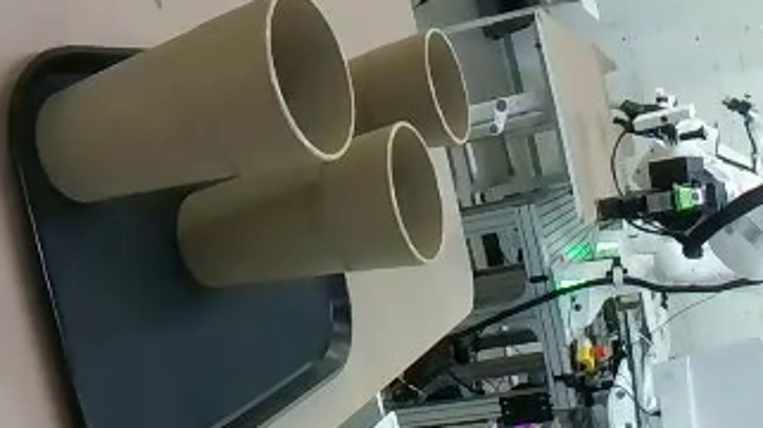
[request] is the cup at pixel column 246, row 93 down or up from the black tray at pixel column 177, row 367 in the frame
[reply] Up
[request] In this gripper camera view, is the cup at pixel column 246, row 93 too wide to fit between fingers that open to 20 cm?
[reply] Nope
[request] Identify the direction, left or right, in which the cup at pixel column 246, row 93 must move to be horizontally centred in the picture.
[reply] Right
